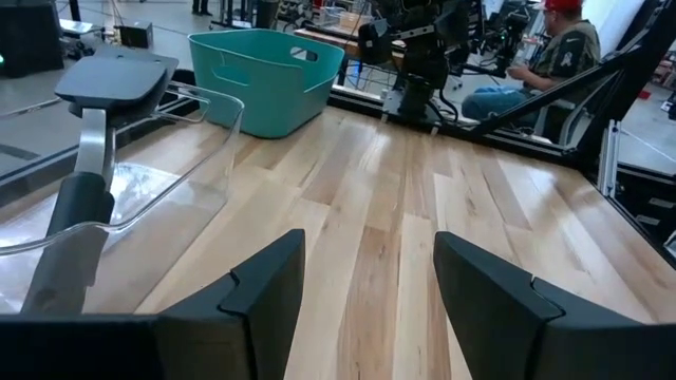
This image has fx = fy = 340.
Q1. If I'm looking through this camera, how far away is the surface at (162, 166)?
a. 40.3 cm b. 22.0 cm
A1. a.

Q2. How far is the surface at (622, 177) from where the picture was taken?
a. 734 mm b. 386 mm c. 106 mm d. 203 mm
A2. a.

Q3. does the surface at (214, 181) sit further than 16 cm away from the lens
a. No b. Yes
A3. b.

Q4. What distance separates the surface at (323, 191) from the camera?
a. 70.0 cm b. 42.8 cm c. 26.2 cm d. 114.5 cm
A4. b.

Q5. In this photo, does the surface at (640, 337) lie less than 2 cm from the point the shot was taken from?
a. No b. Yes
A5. a.

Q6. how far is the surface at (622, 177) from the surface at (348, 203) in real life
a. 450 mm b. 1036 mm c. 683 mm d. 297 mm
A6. c.

